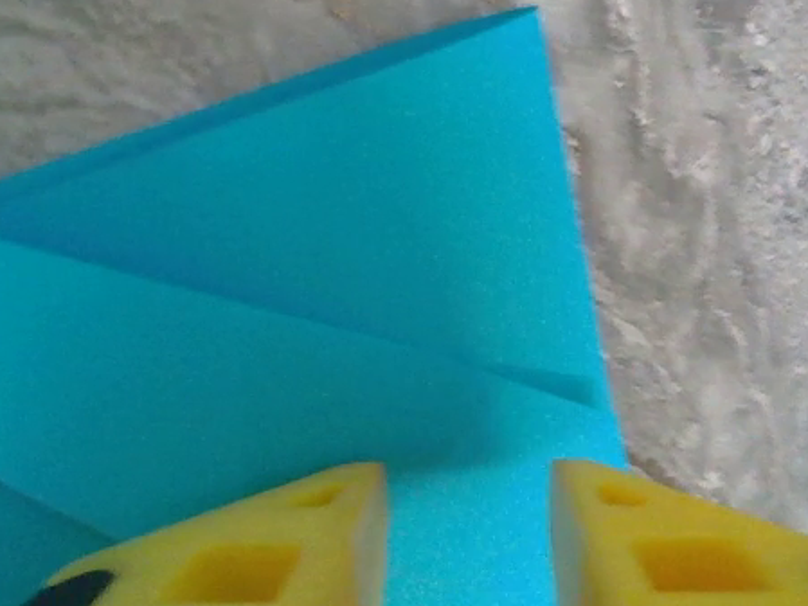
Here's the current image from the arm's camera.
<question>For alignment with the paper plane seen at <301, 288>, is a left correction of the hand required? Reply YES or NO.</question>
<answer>YES</answer>
